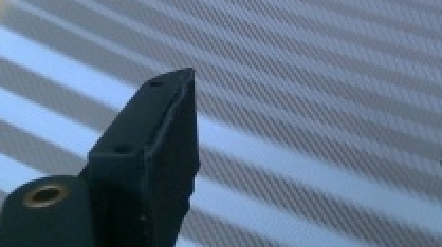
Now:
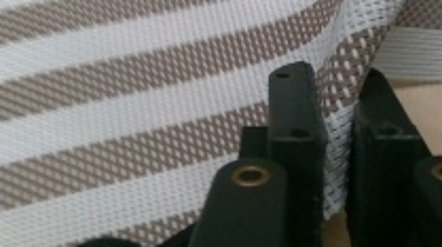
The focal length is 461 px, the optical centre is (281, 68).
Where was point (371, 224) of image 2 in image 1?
on the gripper
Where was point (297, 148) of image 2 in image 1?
on the gripper
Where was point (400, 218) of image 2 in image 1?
on the gripper
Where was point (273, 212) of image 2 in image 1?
on the gripper
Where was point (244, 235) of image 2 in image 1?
on the gripper
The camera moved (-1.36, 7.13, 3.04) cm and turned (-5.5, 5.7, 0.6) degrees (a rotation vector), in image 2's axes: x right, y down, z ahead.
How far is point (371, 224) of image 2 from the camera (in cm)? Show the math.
In image 1: it moves with the camera, so can't triangulate
Estimated depth: about 7.8 cm
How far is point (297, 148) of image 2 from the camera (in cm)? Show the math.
In image 1: it moves with the camera, so can't triangulate
Estimated depth: about 7.5 cm
